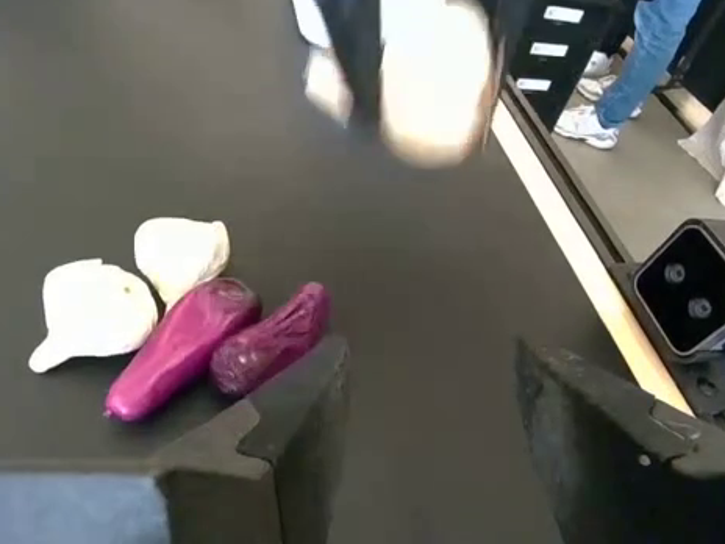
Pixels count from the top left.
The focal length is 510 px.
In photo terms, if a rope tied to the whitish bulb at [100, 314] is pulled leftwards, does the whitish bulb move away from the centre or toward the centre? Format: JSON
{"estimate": "away from the centre"}
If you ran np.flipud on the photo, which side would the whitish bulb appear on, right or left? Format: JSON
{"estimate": "left"}
